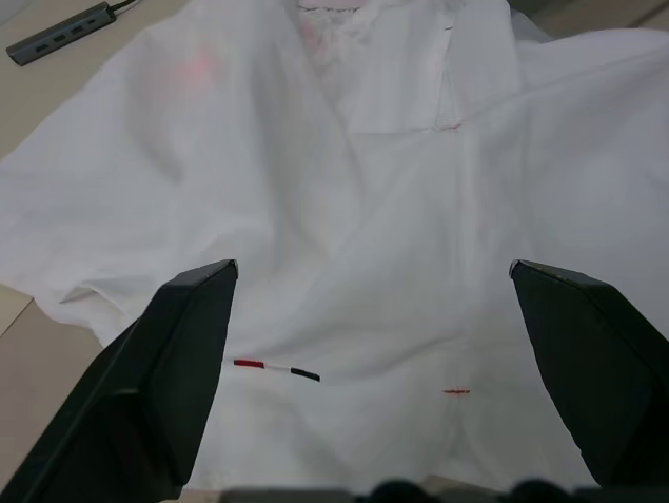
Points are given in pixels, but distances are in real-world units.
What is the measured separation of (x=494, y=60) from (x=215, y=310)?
20.6cm

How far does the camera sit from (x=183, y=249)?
0.674ft

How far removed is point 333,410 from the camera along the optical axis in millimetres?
157

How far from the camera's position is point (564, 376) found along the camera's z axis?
0.08 metres

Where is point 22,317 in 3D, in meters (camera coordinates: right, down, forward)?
(-0.181, 0.039, 0.235)

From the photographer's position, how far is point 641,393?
6.1 cm

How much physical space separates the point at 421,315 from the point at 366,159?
91 millimetres

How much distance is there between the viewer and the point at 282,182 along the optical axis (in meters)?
0.21

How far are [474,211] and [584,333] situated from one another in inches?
4.63

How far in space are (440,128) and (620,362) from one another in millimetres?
167

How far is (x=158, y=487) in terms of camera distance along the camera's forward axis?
0.07m

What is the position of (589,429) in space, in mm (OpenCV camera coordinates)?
(46, 32, 73)

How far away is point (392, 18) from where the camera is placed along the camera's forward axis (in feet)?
0.88

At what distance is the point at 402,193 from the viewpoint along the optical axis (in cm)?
19.8

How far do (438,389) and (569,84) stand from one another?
0.509 feet

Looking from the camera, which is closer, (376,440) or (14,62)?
(376,440)

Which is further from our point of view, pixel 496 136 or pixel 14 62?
pixel 14 62

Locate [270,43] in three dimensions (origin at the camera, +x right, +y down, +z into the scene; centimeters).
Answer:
(-4.1, -13.1, 25.9)

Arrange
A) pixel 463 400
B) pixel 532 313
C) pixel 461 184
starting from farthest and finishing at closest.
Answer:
pixel 461 184 → pixel 463 400 → pixel 532 313

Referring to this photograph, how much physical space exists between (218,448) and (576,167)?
0.661ft

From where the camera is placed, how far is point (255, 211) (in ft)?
0.64

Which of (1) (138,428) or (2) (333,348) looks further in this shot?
(2) (333,348)

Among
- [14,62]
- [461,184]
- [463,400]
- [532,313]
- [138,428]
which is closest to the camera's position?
[138,428]
